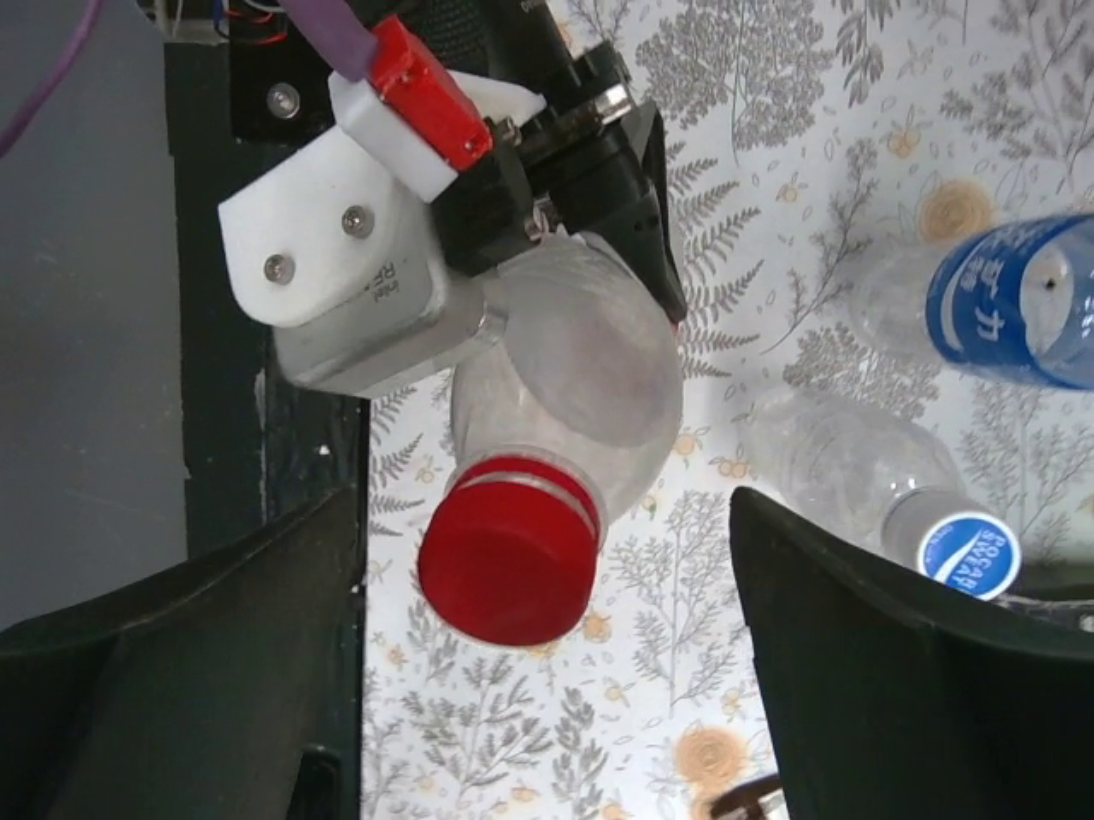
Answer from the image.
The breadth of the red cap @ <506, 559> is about 3.0 cm.
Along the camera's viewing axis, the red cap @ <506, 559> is 11.5 cm out.
